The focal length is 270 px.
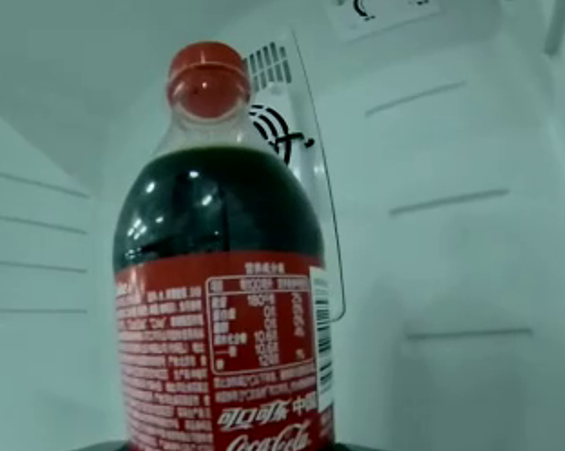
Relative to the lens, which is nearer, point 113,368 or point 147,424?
point 147,424

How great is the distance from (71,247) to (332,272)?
0.242 meters

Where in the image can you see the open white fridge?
(502, 256)

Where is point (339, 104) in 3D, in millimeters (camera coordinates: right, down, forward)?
(34, -72, 168)

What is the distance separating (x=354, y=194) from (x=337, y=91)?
2.66 inches

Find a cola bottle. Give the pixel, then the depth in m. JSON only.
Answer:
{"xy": [223, 343], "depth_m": 0.052}

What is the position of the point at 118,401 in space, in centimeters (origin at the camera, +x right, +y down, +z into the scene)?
(-15.5, 16.1, 19.2)

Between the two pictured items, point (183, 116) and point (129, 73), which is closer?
point (183, 116)

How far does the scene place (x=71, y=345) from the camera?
0.616 ft

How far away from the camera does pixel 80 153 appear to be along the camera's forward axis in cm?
25.5

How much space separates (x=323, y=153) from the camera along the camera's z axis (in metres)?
0.165

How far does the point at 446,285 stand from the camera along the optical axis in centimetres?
12.4

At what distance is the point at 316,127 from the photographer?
16.9cm

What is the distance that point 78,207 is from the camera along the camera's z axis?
23.9 centimetres

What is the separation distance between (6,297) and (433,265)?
0.988 feet

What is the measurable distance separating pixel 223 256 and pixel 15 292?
235 millimetres

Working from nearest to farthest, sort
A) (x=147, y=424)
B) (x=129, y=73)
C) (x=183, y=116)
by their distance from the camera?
1. (x=147, y=424)
2. (x=183, y=116)
3. (x=129, y=73)

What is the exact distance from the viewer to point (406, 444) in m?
0.107

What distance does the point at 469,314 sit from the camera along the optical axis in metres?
0.116
